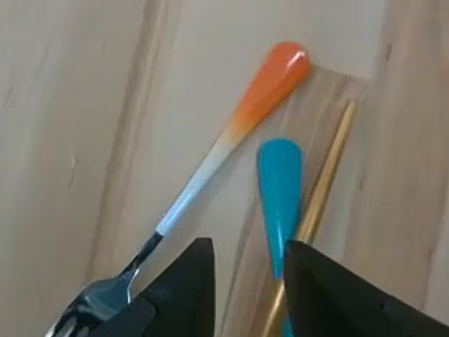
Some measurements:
Q1. Moving rightward in the image from the teal handle at <281, 155>, is the gripper heading toward or away from the orange-tipped utensil at <104, 297>?
A1. Away from

Q2. Quick one: tapping the orange-tipped utensil at <104, 297> to move it farther from the teal handle at <281, 155>. left or right side, as seen in the image?
A2. Right

